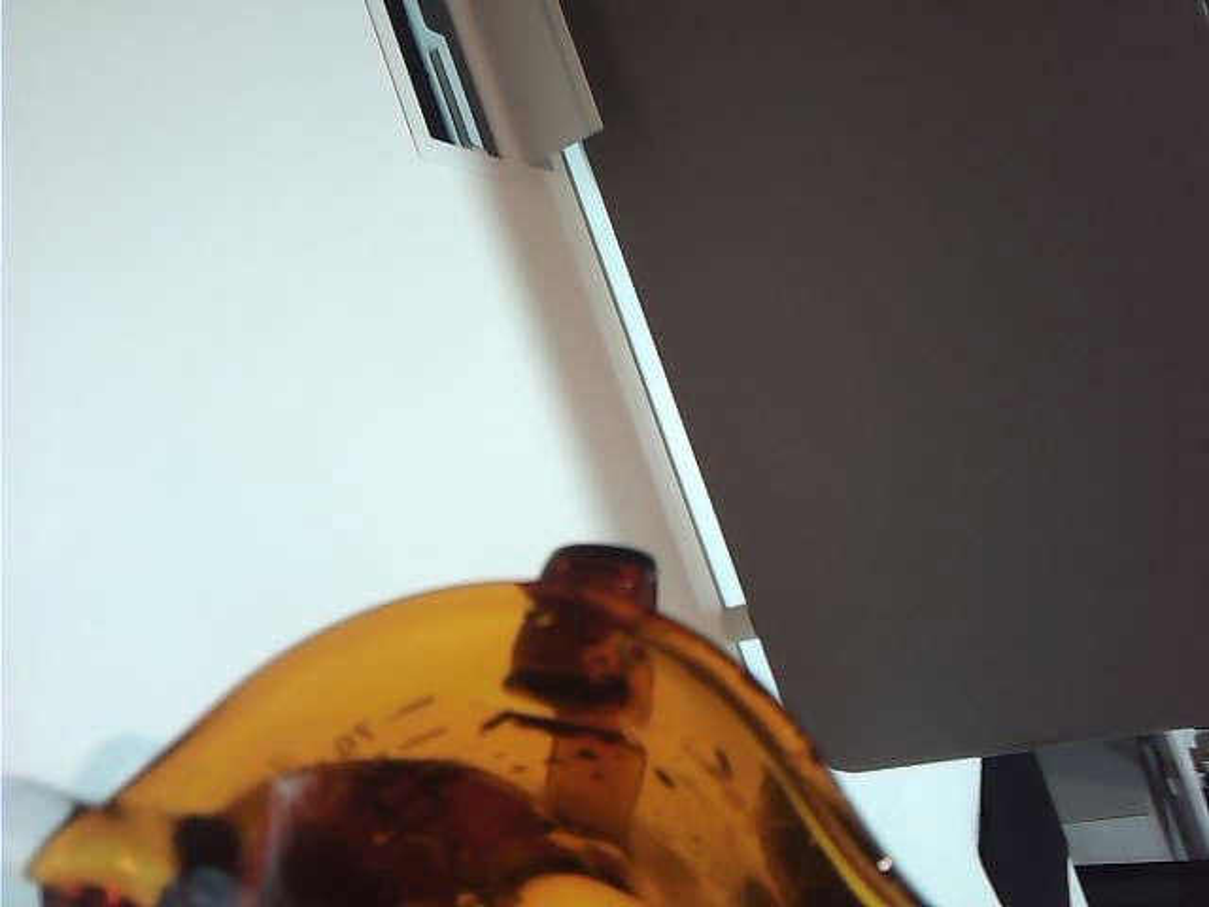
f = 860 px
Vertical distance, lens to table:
25.4 cm
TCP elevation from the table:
18.7 cm
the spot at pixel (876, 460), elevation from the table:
13.1 cm
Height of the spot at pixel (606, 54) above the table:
6.4 cm
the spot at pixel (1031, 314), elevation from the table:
23.0 cm
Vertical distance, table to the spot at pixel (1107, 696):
19.8 cm
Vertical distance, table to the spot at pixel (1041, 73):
27.1 cm
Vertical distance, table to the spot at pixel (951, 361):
18.7 cm
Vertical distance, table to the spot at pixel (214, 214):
0.0 cm
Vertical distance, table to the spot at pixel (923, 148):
21.1 cm
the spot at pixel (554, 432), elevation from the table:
0.0 cm
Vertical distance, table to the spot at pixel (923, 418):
16.3 cm
